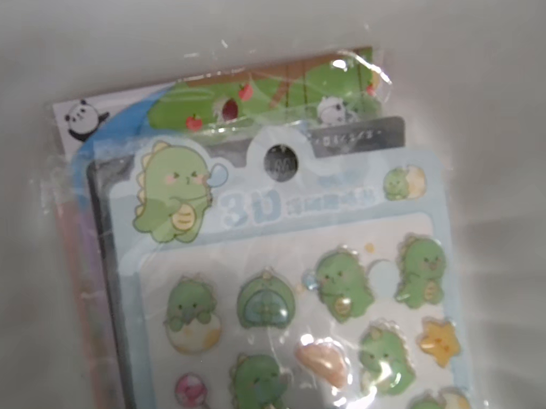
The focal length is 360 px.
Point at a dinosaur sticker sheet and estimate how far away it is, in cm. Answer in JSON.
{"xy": [290, 299], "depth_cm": 8.6}
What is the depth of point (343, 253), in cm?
8.8
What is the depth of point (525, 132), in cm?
9.1
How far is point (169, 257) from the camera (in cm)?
8.3
